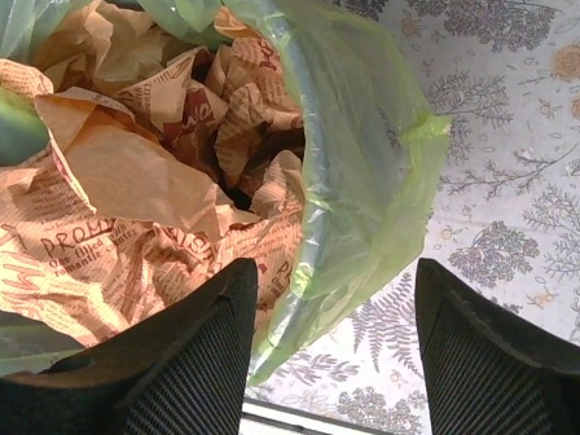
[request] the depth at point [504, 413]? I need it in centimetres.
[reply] 6.7 centimeters
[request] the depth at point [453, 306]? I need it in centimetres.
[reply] 9.9 centimeters
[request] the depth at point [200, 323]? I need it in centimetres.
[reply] 9.8 centimeters
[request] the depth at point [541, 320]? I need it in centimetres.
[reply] 41.4 centimeters
